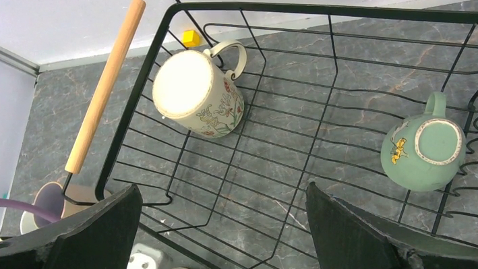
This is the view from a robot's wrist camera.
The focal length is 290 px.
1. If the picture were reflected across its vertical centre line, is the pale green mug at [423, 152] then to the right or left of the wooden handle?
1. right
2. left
2
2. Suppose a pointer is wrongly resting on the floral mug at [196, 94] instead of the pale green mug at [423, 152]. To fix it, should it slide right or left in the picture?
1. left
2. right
2
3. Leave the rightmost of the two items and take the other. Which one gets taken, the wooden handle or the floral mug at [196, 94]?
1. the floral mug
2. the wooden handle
2
